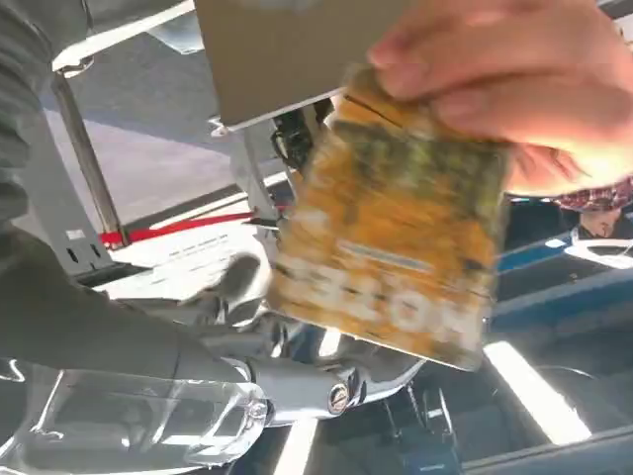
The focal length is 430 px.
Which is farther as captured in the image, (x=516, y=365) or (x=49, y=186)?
(x=516, y=365)

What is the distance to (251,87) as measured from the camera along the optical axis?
248mm

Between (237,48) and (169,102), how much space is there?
2792 millimetres

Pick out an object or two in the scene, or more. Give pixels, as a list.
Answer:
- orange card (392, 238)

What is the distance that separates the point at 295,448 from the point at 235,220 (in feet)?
5.534

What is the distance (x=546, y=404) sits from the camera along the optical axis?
254.6 centimetres

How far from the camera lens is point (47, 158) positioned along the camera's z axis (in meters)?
1.303

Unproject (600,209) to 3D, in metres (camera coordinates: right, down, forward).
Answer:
(1.220, -0.121, 1.821)

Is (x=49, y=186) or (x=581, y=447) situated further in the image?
(x=581, y=447)

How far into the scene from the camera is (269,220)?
3.529 meters

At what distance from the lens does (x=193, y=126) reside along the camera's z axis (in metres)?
3.303

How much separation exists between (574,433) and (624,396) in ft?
2.494

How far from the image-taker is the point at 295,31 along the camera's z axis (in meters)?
0.255

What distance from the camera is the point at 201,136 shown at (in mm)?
3543

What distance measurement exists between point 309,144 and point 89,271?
114.8cm

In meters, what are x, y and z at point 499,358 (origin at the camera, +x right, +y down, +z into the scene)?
(1.409, 0.932, 3.265)

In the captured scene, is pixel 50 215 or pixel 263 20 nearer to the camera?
pixel 263 20

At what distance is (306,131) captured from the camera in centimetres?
203.5
